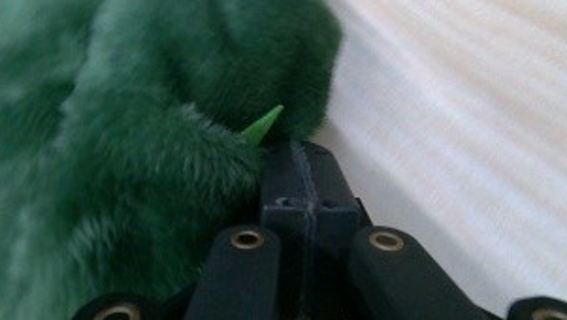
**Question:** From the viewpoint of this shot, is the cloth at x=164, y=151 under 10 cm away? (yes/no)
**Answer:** yes

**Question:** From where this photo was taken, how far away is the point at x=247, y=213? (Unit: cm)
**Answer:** 8.9 cm

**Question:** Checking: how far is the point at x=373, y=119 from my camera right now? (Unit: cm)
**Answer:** 13.3 cm

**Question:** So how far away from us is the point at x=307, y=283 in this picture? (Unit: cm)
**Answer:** 7.9 cm

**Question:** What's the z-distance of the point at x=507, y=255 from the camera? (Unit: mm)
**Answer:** 114 mm

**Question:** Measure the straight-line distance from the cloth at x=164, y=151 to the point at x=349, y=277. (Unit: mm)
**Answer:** 43 mm

